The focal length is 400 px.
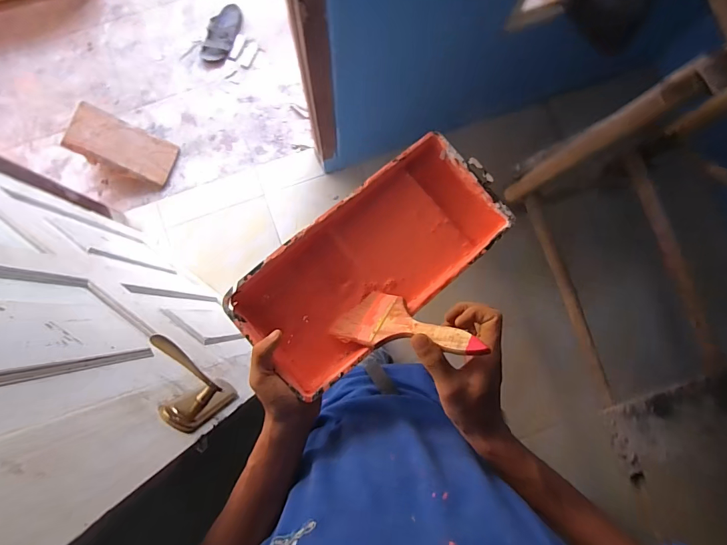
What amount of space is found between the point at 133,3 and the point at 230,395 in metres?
1.73

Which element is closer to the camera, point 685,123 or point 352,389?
point 352,389

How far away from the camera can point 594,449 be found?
1.19 m

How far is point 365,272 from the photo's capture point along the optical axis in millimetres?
487

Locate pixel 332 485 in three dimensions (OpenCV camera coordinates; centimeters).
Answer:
(-2.9, 20.0, 37.2)

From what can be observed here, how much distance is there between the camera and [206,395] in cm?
55.1

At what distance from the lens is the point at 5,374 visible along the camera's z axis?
1.231 ft

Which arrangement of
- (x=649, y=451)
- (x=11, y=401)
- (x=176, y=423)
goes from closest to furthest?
(x=11, y=401) → (x=176, y=423) → (x=649, y=451)

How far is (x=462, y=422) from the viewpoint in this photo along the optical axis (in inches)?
15.34

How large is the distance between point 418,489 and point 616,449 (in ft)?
3.68

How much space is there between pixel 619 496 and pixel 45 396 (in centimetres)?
140.6

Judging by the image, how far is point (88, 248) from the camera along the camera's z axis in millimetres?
877

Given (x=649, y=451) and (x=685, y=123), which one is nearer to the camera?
(x=685, y=123)

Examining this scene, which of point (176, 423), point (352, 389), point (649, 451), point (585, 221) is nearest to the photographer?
point (176, 423)

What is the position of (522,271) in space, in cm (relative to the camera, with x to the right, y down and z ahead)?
(57.3, -0.4, 142.2)

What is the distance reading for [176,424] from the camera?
1.562ft

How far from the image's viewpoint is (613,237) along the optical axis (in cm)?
136.3

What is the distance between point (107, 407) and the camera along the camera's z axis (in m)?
0.42

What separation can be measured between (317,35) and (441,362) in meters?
0.73

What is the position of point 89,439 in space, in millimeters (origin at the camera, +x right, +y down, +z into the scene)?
(-250, 153, 362)

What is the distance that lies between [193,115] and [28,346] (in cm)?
135.4

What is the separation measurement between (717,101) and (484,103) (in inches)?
25.83
